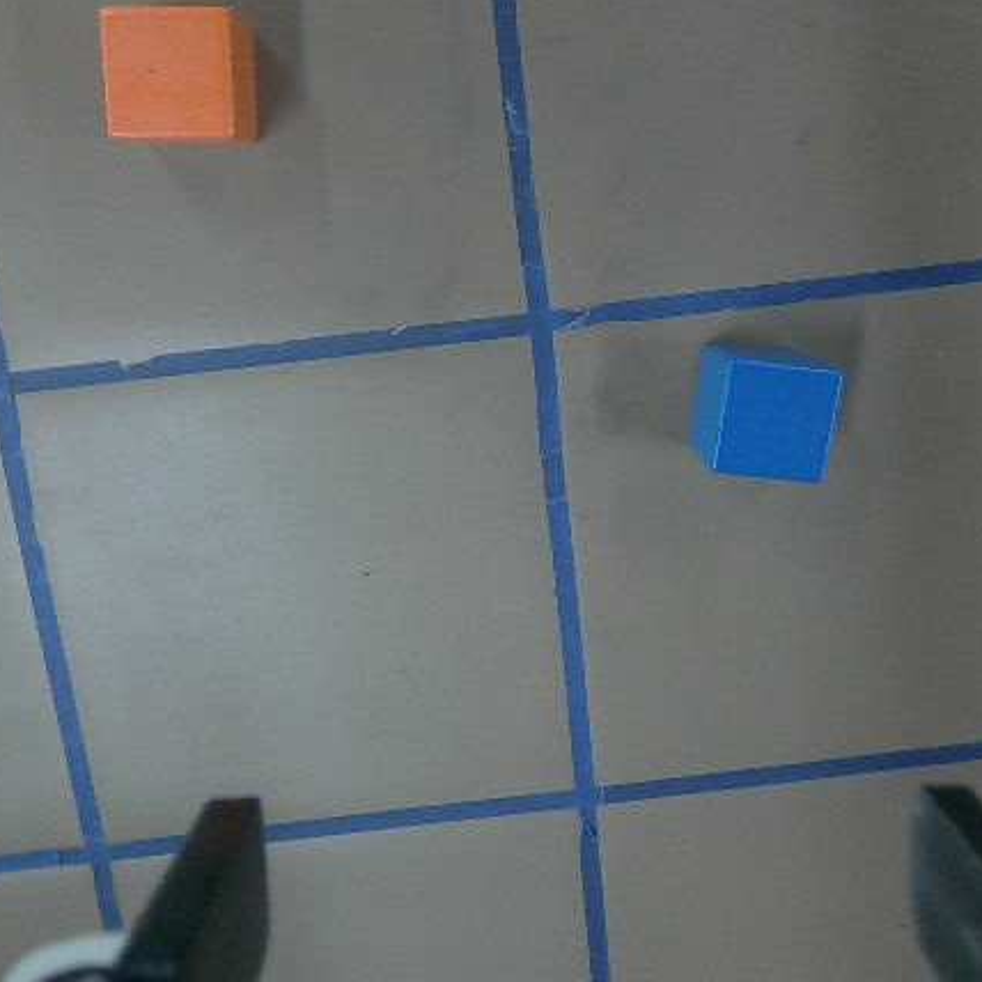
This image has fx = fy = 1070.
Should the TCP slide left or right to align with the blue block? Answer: Right.
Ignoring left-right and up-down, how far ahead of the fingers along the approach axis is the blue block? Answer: Roughly 29 cm.
